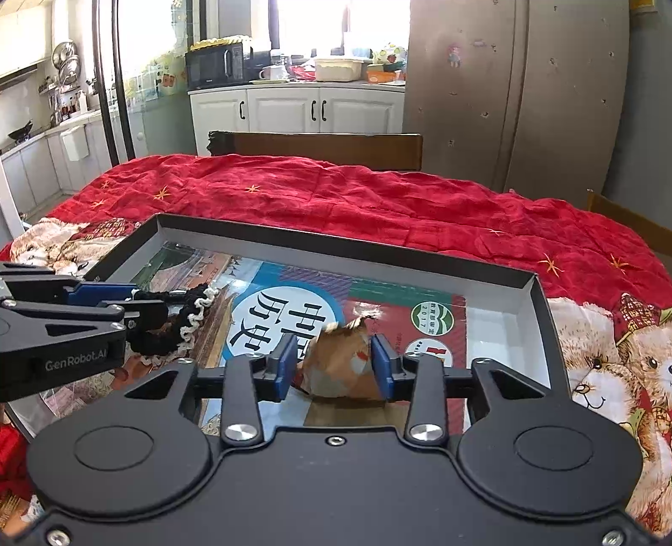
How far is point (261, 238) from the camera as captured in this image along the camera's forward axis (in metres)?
0.24

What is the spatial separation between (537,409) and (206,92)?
81.57 inches

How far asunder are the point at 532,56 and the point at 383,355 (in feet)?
4.08

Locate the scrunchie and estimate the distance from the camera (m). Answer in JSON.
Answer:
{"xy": [185, 324], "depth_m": 0.167}

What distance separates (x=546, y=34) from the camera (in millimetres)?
681

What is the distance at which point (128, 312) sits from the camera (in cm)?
15.0

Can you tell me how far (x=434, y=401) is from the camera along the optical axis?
68 millimetres

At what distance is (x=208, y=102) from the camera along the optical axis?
1619 mm

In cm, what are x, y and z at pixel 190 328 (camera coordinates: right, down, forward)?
(-8.3, 3.2, 16.6)

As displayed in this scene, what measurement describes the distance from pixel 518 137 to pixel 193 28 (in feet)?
6.92

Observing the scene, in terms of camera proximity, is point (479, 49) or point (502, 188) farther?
point (502, 188)

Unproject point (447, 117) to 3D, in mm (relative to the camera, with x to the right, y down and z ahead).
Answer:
(418, -579, 1022)

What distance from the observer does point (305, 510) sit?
3.8 centimetres

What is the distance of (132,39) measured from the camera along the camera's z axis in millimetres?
1148

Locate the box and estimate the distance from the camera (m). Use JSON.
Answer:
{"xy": [536, 285], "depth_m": 0.185}

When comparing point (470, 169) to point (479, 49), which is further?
point (470, 169)

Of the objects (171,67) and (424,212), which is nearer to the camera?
(424,212)

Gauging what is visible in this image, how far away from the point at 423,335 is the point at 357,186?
0.774 ft

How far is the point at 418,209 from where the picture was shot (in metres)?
0.34
